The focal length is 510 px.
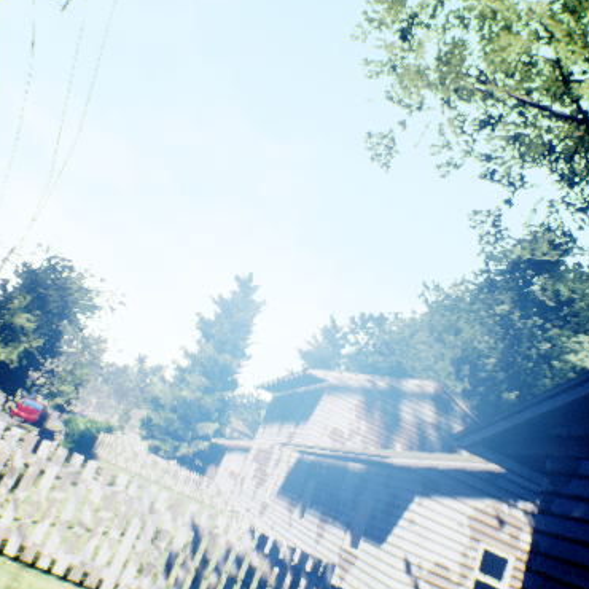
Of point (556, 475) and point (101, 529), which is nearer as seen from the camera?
point (556, 475)

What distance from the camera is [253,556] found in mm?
9449

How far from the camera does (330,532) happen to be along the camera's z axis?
16599mm

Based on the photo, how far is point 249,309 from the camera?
218 ft

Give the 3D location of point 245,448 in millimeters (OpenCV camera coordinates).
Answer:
(-4394, 13591, 44592)

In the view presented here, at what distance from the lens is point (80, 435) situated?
26378mm

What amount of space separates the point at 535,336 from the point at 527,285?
66.2 ft

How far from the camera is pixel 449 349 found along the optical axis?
39.7 meters

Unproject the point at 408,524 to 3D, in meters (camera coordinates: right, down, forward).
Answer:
(2.82, 5.80, 12.96)

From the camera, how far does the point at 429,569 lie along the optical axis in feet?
42.1

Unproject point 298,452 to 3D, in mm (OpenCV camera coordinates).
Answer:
(116, 7226, 23134)

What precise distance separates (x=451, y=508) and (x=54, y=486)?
1246 cm

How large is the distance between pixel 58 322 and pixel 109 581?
10.9m

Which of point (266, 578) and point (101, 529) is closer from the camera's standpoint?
point (101, 529)

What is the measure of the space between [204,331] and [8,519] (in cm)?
5572

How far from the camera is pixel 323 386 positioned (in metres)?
24.2

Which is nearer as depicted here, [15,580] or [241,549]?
[15,580]

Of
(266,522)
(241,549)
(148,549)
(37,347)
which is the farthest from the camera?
(266,522)

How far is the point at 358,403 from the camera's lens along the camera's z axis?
78.8 feet

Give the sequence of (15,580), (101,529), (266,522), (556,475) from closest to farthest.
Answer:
(556,475) < (15,580) < (101,529) < (266,522)

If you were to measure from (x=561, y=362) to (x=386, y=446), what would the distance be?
528 inches

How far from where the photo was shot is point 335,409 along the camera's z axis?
2358 centimetres

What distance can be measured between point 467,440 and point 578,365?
27692 mm
